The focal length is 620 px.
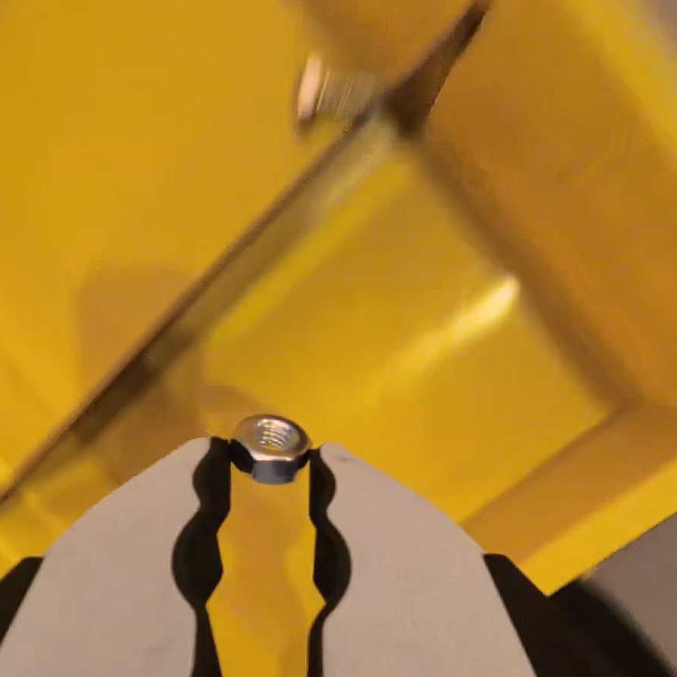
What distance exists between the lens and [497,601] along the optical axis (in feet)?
0.270

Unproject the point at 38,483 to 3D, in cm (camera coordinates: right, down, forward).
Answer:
(-11.4, 5.5, 21.7)

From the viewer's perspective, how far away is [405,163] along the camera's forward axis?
9.76 inches

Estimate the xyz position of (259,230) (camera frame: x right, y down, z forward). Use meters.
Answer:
(-0.029, -0.035, 0.235)

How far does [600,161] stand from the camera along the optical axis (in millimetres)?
171

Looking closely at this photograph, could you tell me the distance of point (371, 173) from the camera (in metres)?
0.249

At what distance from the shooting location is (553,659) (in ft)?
0.239

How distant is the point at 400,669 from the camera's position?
0.069m

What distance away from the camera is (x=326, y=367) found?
25.2cm

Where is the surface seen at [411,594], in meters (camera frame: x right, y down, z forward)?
(0.010, 0.036, 0.082)

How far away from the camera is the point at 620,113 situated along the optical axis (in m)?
0.154

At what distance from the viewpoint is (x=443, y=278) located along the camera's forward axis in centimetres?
24.9
